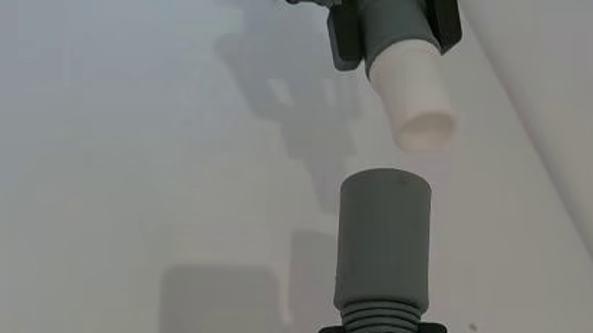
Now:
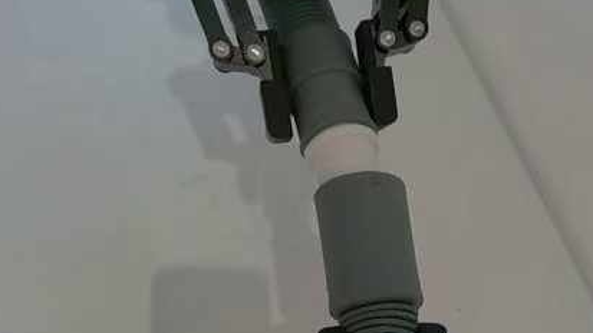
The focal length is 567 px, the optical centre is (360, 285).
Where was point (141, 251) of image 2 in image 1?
[168, 231]
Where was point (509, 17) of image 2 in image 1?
[521, 11]
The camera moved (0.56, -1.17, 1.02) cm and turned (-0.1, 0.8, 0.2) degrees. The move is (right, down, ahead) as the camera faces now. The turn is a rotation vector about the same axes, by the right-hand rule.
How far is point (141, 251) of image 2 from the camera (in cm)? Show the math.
Match in image 1: (168, 231)
Lens distortion: small
Without the rotation = (168, 231) rotated by (0.1, -0.8, -0.2) degrees = (159, 230)
Disparity in y = 230 - 251 = -21 px
Pixels from centre = 230 - 285 = -55 px
Depth = (focal length * move down - pixels from centre * move ahead) / disparity = (567 * (-1.17) - (-55) * 1.02) / (-21) = (-663.39 - (-56.1)) / (-21) = -607.29 / (-21) = 28.9 cm
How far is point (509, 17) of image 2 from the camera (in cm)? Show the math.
Match in image 1: (521, 11)
Lens distortion: small
Without the rotation = (521, 11) rotated by (0.1, -0.8, -0.2) degrees = (512, 10)
Disparity in y = 10 - 17 = -7 px, too small to triangulate
Depth by eye: about 52.7 cm
